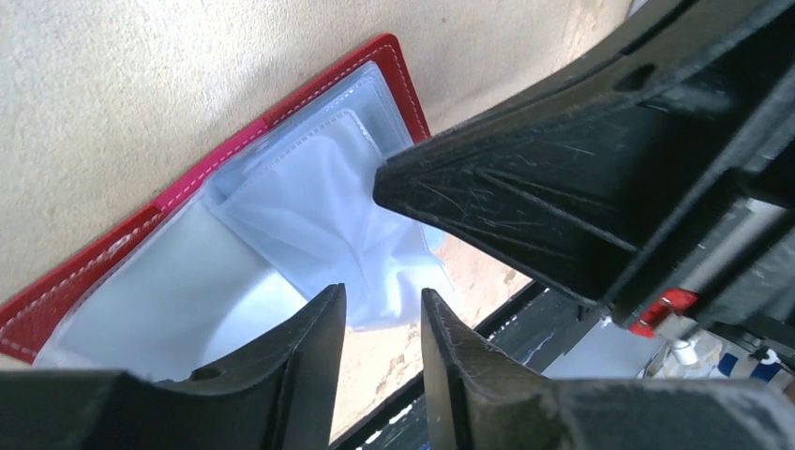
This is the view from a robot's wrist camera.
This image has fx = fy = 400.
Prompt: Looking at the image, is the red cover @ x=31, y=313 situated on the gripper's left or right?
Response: Left, as far as I can tell.

